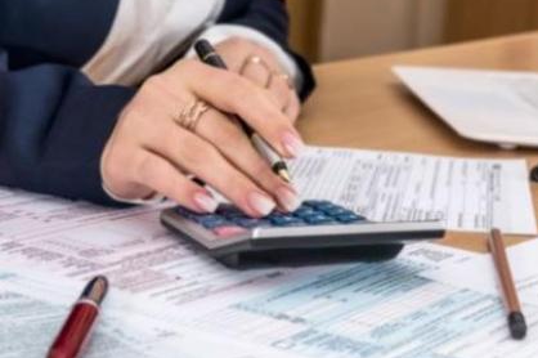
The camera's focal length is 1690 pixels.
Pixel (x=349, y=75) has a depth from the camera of 1.7 m.
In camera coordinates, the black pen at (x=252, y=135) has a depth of 1.1 m.
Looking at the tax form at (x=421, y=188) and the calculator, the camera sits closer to the calculator.
